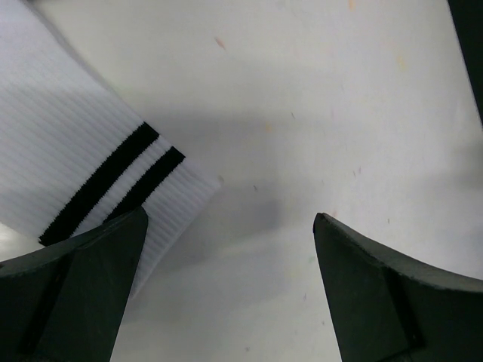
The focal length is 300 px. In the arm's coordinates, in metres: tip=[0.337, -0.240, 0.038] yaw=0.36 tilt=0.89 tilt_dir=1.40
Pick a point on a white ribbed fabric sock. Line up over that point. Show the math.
White ribbed fabric sock: pixel (83, 161)
Spot straight below the gripper: (204, 206)
Gap right in the image ≈ -0.061 m
Gap up in the image ≈ 0.028 m
Image right, in the arm's axes = (cos(yaw), sin(yaw)) = (cos(0.36), sin(0.36)) = (0.936, 0.352)
Image up, in the arm's axes = (-sin(yaw), cos(yaw)) = (-0.352, 0.936)
Move = gap right × image right + gap up × image up = -0.061 × (0.936, 0.352) + 0.028 × (-0.352, 0.936) = (-0.067, 0.005) m
New position = tip + move = (0.337, -0.240) + (-0.067, 0.005) = (0.270, -0.235) m
Length of the move = √((-0.067)² + 0.005²) = 0.067 m
Lined up before the move (within 0.02 m)? 0.067 ≥ 0.02, so no
